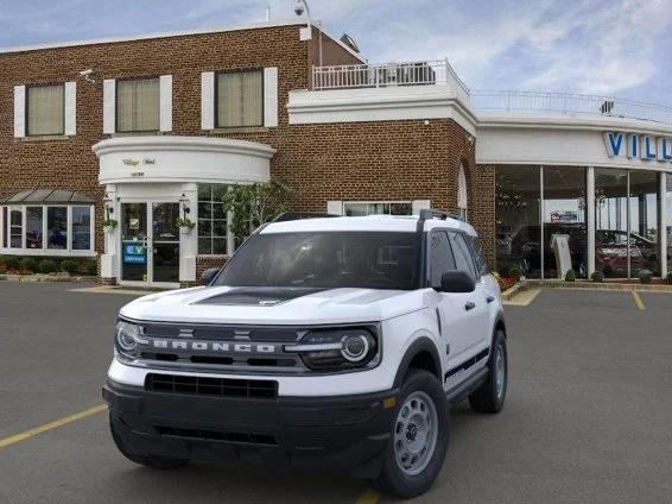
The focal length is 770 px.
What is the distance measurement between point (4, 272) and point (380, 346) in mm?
22533

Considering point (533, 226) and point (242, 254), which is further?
point (533, 226)

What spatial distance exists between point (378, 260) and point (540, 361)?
16.4 ft

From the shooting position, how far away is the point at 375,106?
2087 cm

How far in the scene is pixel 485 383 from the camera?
268 inches

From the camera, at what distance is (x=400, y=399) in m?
4.42

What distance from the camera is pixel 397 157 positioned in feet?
68.7

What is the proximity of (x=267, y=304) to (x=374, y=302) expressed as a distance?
632 millimetres

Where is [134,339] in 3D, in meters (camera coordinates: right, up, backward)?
(-1.21, -0.53, -4.63)

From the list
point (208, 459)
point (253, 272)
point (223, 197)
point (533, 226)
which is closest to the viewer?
point (208, 459)

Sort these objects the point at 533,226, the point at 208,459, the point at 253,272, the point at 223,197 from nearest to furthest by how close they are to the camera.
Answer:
1. the point at 208,459
2. the point at 253,272
3. the point at 223,197
4. the point at 533,226

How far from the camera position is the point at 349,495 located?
4.75 m

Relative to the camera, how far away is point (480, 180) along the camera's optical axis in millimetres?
24278

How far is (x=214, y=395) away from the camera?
4.30 m

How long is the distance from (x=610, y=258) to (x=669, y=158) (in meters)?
4.25

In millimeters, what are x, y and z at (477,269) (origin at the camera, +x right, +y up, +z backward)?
(1292, -157, -7013)

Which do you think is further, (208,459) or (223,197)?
(223,197)

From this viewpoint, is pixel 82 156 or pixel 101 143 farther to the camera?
pixel 82 156

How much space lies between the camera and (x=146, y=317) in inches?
181

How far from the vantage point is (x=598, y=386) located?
8227 millimetres

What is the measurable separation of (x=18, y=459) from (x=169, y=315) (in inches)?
79.0

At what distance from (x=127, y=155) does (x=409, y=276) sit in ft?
54.5

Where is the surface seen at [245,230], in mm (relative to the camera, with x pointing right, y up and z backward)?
(-2399, 580, -20323)
